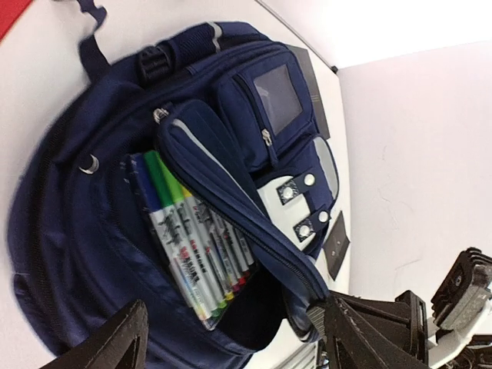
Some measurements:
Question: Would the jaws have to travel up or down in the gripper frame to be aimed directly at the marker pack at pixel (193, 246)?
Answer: Down.

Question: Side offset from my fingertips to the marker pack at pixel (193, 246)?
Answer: 3.6 centimeters to the left.

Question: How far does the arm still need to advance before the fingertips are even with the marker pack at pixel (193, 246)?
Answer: 8.9 centimeters.

